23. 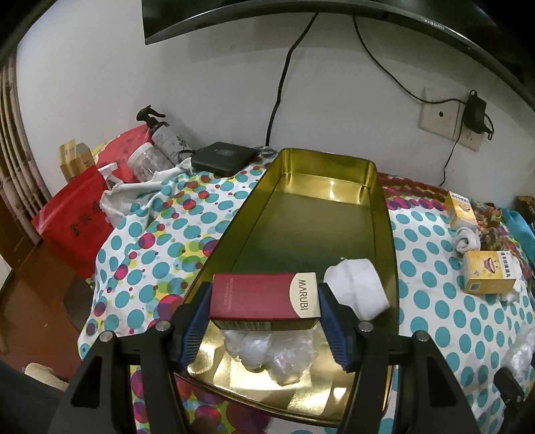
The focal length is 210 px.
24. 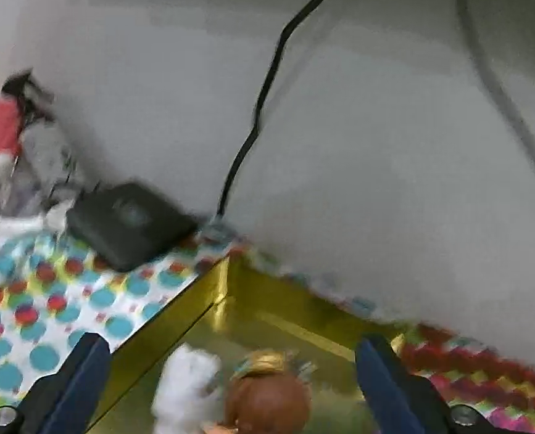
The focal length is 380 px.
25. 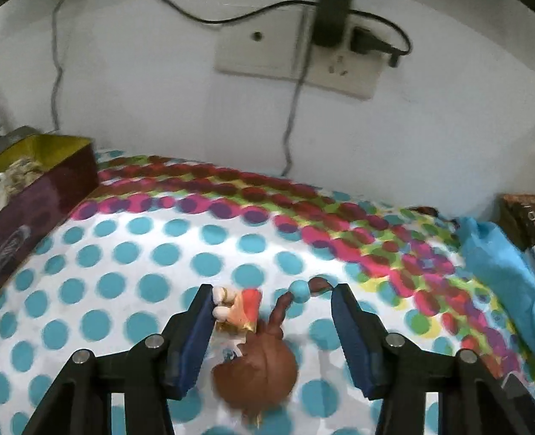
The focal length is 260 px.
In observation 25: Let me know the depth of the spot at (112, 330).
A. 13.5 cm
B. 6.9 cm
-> A
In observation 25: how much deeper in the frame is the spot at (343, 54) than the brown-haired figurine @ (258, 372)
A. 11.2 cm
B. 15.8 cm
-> A
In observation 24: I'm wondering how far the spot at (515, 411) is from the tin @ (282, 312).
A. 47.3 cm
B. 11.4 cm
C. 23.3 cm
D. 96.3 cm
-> C
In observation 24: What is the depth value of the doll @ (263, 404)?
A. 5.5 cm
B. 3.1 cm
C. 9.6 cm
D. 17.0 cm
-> D
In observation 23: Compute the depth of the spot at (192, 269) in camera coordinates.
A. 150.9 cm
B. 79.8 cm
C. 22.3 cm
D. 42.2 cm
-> C
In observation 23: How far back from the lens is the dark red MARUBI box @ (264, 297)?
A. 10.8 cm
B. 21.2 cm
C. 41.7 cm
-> A
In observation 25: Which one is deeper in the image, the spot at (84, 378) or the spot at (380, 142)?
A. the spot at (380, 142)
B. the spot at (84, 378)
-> A
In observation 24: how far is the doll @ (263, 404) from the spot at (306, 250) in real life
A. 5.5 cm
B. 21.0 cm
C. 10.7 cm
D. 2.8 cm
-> B
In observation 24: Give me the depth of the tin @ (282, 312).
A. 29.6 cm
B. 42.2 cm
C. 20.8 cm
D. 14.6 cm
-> A
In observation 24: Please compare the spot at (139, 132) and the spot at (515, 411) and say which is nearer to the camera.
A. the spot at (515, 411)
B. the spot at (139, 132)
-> A
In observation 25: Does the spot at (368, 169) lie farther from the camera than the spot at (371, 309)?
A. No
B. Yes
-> B
